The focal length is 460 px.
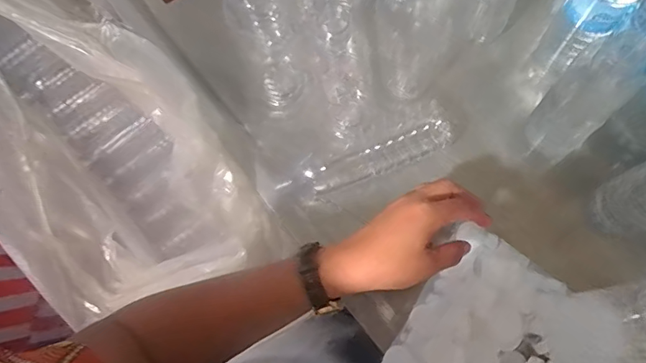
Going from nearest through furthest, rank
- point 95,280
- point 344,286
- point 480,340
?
point 344,286 → point 480,340 → point 95,280

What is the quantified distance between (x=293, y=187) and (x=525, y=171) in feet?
0.94

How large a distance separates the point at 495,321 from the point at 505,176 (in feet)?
0.58

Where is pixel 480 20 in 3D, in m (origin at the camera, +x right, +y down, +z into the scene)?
(0.198, -0.200, 0.549)

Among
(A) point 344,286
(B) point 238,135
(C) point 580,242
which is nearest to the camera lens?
(A) point 344,286

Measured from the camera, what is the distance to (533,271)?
46.0cm

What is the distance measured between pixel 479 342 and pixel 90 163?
31.62 inches

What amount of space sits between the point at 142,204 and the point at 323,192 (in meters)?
0.55

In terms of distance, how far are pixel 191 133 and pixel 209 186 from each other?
6.2 cm

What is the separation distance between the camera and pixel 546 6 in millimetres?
543

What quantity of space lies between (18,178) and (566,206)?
778 millimetres

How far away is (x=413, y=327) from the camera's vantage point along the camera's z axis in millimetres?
459

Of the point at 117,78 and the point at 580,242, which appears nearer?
the point at 580,242

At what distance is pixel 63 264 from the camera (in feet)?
2.60

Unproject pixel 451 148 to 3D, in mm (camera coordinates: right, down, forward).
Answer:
(156, -40, 543)

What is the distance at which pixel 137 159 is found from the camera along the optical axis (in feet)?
3.18

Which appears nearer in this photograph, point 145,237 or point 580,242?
point 580,242

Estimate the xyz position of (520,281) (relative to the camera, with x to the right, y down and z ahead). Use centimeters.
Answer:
(20.0, 10.1, 45.3)

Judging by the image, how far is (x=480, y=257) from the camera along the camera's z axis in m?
0.47

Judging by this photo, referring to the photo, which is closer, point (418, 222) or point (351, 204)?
point (418, 222)

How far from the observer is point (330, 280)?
0.37 m

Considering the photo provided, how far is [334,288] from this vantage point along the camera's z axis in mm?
373

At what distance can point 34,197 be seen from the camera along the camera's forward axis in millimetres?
756
